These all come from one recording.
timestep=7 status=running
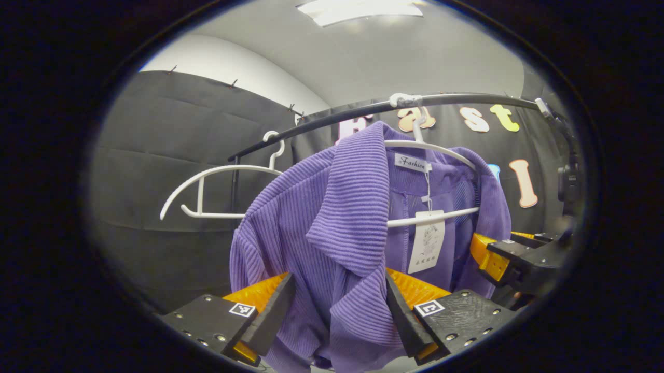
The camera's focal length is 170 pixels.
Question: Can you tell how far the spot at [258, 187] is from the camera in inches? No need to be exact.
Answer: 35

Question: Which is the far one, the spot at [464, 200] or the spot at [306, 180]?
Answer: spot at [464, 200]

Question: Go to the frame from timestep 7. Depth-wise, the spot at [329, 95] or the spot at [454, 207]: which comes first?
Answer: spot at [454, 207]

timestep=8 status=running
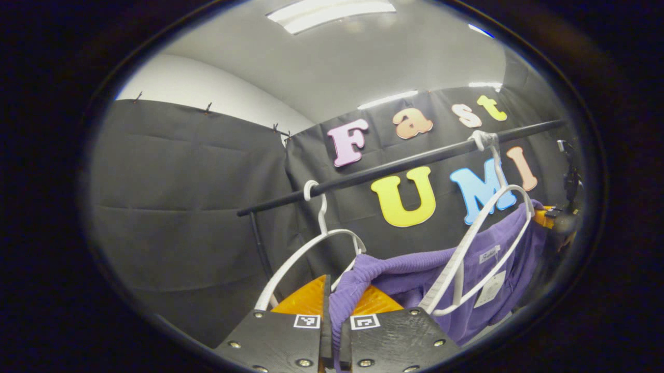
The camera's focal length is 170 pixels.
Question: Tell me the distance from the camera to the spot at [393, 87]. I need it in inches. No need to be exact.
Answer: 77

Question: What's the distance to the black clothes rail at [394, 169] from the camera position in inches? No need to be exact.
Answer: 8

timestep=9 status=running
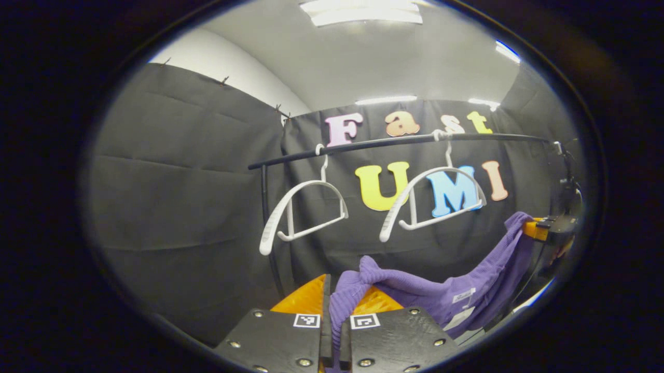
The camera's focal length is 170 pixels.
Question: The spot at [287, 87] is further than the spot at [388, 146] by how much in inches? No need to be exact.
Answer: 33

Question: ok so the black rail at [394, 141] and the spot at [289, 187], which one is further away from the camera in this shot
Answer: spot at [289, 187]

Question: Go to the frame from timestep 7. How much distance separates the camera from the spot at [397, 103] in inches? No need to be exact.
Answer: 7

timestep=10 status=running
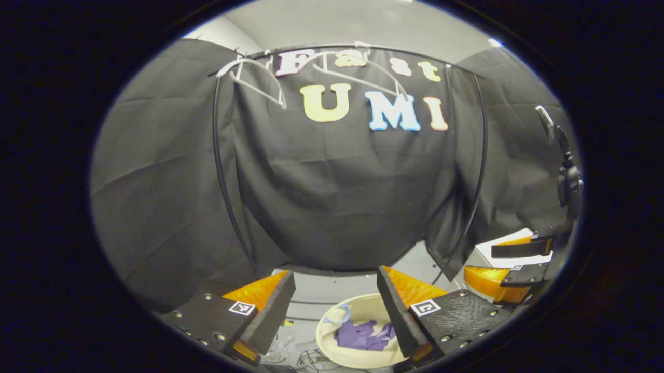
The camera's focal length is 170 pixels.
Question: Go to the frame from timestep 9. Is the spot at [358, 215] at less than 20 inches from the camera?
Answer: No.

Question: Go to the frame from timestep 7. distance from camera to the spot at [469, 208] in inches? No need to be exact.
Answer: 7

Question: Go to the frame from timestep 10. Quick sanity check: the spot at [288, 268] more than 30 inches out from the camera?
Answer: Yes.

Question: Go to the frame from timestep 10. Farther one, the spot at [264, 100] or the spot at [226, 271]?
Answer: spot at [264, 100]

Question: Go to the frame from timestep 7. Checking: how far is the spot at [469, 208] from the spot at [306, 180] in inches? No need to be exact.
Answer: 9

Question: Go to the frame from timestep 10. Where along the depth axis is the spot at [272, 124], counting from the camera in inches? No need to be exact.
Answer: 36

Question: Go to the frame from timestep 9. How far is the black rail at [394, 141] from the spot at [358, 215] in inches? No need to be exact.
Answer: 27

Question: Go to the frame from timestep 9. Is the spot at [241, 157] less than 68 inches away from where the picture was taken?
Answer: Yes.

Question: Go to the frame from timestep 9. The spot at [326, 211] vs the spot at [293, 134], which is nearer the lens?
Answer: spot at [326, 211]

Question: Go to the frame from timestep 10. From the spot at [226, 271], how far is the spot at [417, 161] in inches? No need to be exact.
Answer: 56

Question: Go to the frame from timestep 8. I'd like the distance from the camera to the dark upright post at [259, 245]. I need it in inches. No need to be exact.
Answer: 12

